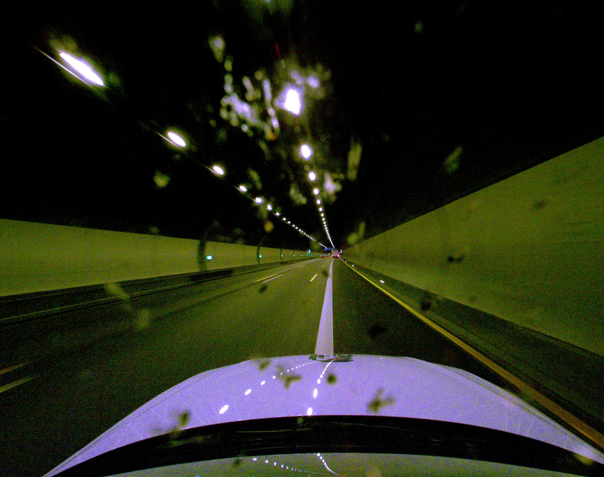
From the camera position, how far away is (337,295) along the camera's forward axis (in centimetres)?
979

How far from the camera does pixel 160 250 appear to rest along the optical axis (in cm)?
2116

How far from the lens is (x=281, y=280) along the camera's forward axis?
15964mm

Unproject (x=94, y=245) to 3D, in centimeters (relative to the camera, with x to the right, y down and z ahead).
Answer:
(-1113, 44, 1569)

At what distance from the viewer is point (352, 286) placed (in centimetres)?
1238

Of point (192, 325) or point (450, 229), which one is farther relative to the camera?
point (450, 229)

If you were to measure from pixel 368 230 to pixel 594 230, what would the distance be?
21262 millimetres

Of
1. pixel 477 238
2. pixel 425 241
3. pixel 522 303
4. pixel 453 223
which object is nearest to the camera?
pixel 522 303

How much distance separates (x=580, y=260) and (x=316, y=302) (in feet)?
20.4

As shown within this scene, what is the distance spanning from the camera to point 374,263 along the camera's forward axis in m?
23.5

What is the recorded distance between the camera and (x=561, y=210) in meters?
4.15

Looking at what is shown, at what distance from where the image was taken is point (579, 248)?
380 centimetres

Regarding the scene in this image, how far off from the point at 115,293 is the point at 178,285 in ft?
12.0

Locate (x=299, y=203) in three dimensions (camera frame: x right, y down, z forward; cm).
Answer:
(-12, -443, 3532)

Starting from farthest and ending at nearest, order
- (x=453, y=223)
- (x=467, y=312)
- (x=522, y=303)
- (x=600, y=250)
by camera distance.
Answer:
(x=453, y=223), (x=467, y=312), (x=522, y=303), (x=600, y=250)

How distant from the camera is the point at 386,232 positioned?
58.3 feet

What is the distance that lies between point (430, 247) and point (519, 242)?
496 cm

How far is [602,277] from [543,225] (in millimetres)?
1379

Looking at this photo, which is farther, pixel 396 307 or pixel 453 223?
pixel 453 223

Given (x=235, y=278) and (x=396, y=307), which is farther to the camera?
(x=235, y=278)

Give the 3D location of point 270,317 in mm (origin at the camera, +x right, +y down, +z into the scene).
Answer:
(-736, 1905, 6475)

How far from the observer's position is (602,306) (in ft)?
10.8

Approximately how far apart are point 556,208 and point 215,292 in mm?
10945
